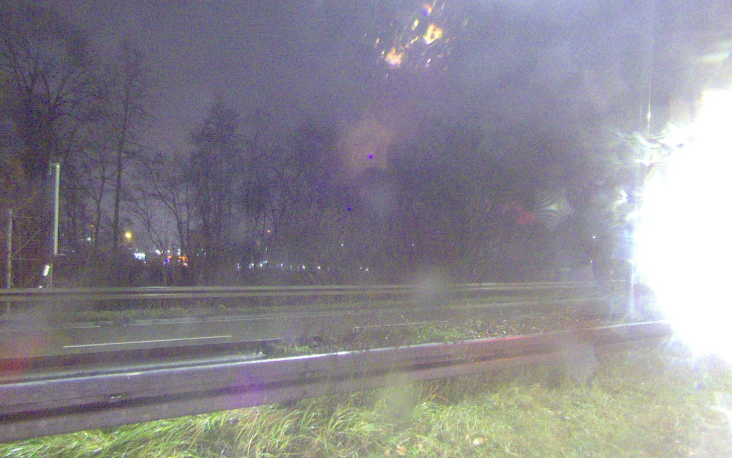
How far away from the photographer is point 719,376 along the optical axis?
6267mm

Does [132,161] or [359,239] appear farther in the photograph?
[132,161]

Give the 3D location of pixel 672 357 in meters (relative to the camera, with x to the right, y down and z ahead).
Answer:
(3.90, 1.59, 6.58)

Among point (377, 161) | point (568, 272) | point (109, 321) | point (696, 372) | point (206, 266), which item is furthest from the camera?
point (377, 161)

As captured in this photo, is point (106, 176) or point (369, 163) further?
point (369, 163)

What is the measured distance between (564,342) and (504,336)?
1.01m

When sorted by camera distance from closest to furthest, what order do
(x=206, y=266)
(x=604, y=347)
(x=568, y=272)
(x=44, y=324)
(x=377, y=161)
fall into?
(x=604, y=347), (x=44, y=324), (x=206, y=266), (x=568, y=272), (x=377, y=161)

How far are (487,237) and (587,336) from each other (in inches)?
848

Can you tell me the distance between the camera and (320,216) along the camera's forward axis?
21.9 metres

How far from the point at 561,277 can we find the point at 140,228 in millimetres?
23810

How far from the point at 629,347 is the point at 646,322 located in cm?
38

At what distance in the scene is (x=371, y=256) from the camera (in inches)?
925

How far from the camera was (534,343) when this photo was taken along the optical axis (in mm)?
5062

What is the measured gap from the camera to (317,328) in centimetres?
418

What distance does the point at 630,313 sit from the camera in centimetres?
643

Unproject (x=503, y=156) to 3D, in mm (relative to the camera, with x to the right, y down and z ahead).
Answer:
(6521, -3307, 24675)

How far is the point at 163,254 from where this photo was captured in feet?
53.4

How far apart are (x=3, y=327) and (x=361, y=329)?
9.73m

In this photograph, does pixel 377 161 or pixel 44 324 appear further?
pixel 377 161

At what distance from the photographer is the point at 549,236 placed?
5671 cm

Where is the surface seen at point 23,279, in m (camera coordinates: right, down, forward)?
(-8.49, 1.18, 11.55)

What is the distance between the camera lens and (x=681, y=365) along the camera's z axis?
653cm

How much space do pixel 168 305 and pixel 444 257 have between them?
1482 cm
